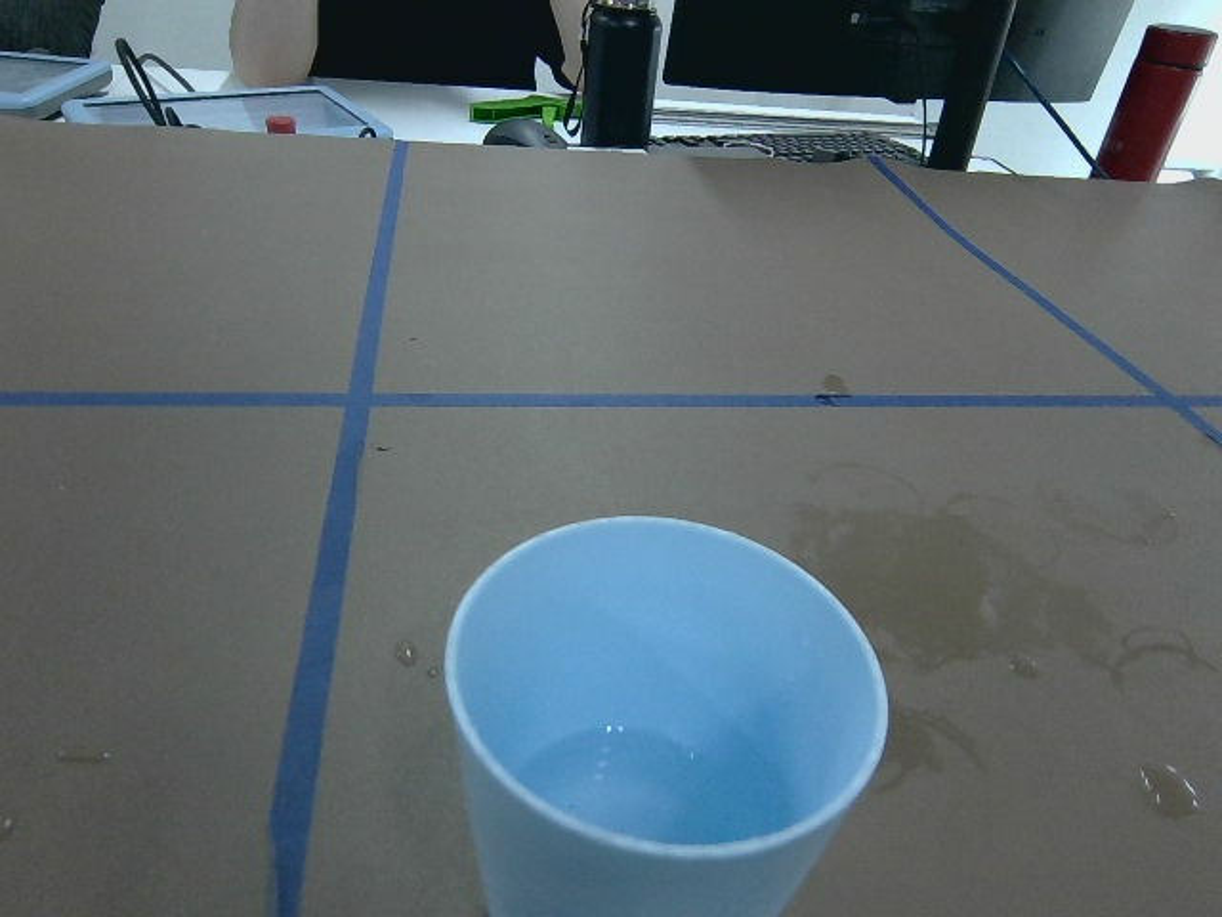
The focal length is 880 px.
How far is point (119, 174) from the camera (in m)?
0.575
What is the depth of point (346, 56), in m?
1.264
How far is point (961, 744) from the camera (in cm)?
25.4
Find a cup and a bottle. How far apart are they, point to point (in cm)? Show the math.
Cup: pixel (669, 702), depth ≈ 21.0 cm
Bottle: pixel (617, 48), depth ≈ 83.5 cm
Offset across the image ≈ 44.5 cm
Depth offset = 83.5 - 21.0 = 62.5 cm
Straight-line distance = √(offset across the image² + depth offset²) = √(44.5² + 62.5²) = 76.7 cm
